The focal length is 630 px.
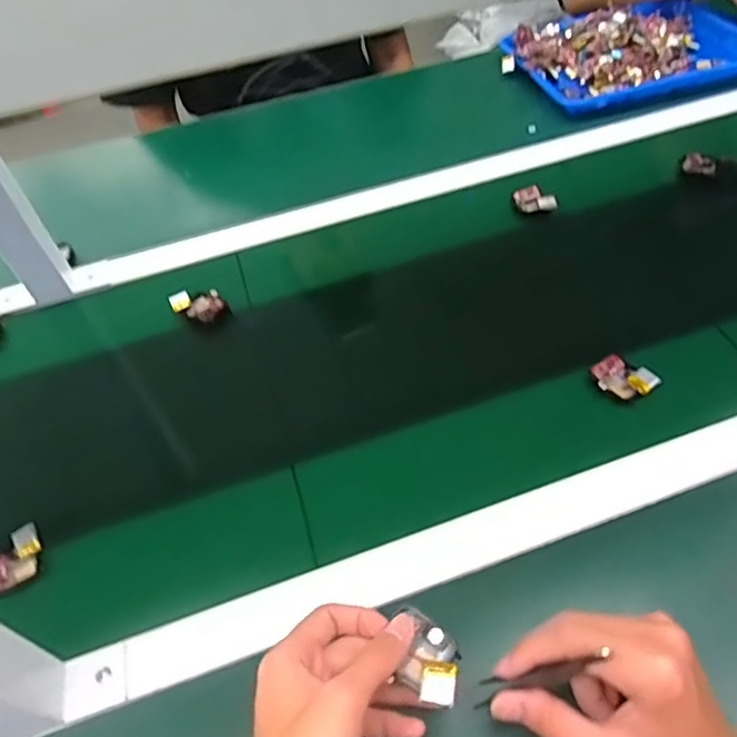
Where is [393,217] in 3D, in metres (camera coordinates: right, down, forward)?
(0.048, -0.283, 1.171)

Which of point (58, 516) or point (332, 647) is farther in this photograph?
point (58, 516)

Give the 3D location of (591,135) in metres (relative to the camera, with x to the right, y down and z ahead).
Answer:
(0.292, -0.305, 0.801)

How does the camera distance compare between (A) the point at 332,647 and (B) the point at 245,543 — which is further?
(B) the point at 245,543

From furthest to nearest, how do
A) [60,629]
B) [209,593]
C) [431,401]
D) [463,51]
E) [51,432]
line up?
[463,51]
[431,401]
[51,432]
[209,593]
[60,629]

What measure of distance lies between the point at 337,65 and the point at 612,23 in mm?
496

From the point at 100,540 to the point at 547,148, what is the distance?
0.657m

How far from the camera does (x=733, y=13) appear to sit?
0.889 metres

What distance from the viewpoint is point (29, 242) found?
655 mm

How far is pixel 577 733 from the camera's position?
331 mm

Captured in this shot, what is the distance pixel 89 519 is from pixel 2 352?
0.880 feet

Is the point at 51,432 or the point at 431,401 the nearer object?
the point at 51,432

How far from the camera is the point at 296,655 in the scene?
1.199 feet

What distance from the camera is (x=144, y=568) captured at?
594mm

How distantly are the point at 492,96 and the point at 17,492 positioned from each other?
846 millimetres

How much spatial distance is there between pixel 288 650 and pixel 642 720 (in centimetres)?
19.0

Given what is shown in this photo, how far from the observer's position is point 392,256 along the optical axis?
1.216 m

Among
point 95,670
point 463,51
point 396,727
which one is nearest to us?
point 396,727

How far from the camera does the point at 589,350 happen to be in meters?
1.246

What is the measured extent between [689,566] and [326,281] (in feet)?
3.020

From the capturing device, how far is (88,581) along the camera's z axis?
1.843 feet

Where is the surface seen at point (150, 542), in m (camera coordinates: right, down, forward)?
(-0.201, 0.161, 0.604)

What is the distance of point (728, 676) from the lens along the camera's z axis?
406 millimetres
